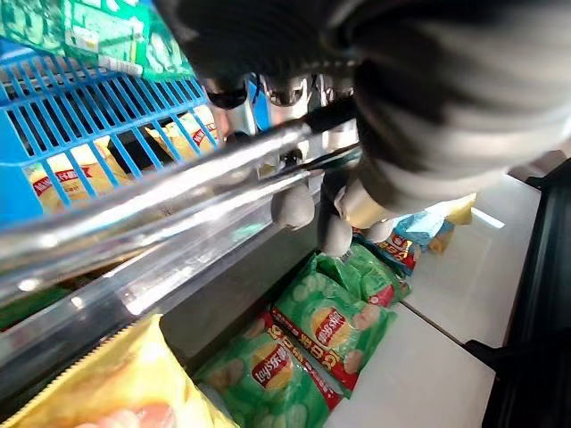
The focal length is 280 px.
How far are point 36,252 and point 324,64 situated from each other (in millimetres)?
86

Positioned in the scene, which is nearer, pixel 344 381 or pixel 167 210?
pixel 167 210

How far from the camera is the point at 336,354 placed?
43.8cm

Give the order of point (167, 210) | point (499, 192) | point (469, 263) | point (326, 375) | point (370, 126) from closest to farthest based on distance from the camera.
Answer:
1. point (370, 126)
2. point (167, 210)
3. point (326, 375)
4. point (469, 263)
5. point (499, 192)

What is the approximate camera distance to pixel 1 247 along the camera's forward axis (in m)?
0.07

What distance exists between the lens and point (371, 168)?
0.07 m

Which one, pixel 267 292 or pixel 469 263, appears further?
pixel 469 263

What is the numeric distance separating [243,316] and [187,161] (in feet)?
1.27

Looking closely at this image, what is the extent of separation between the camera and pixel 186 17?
0.06 meters

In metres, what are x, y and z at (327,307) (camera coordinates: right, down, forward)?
(0.062, 0.132, 0.475)

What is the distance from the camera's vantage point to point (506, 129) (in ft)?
0.16

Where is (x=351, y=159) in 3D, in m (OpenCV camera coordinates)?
(0.026, -0.030, 0.120)

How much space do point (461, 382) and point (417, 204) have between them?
1.713 ft

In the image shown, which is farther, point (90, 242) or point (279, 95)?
point (279, 95)

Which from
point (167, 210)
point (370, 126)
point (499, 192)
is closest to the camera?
point (370, 126)

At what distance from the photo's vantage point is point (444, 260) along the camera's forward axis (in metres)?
0.64

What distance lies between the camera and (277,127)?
91 millimetres

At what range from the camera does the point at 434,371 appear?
1.531 feet

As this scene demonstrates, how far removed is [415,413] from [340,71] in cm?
50.3

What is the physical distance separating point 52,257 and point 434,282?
25.32 inches

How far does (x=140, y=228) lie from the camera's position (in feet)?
0.29

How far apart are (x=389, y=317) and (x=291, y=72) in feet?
1.49

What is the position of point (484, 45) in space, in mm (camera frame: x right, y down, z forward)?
(28, -27, 41)
